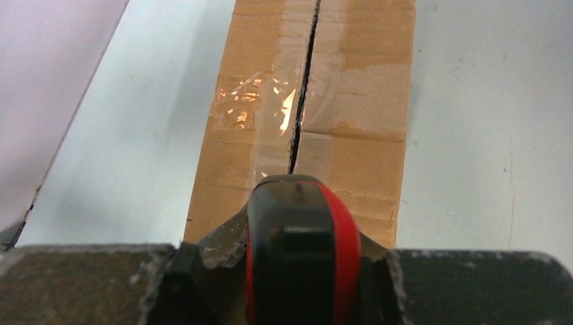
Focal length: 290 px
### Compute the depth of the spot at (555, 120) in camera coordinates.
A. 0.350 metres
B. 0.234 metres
A.

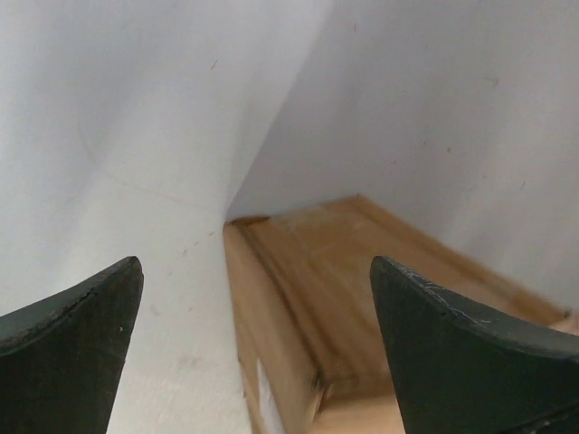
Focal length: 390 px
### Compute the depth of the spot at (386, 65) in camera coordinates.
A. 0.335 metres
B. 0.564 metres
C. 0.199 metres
A.

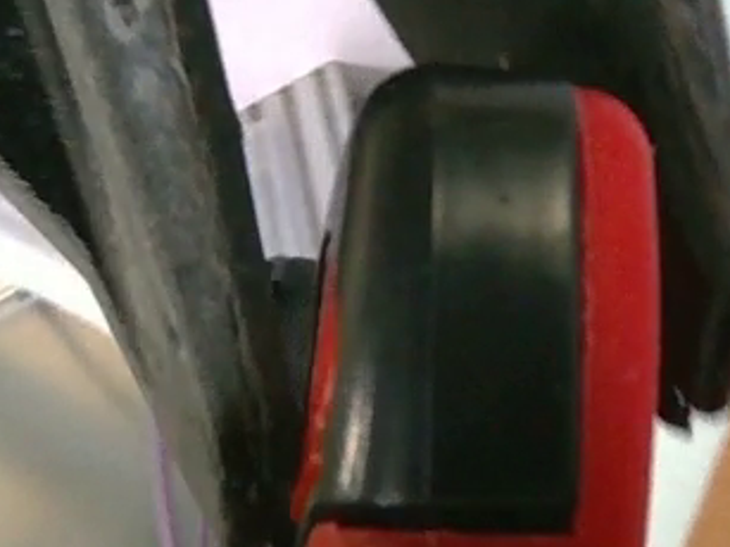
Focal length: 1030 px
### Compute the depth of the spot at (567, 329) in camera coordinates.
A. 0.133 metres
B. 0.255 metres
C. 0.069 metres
C.

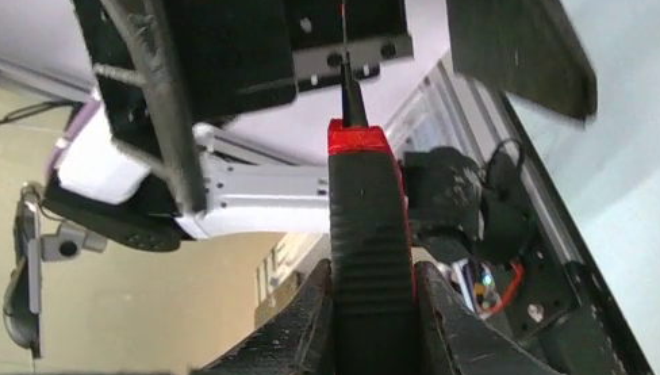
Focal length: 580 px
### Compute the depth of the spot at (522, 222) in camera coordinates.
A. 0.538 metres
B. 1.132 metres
A.

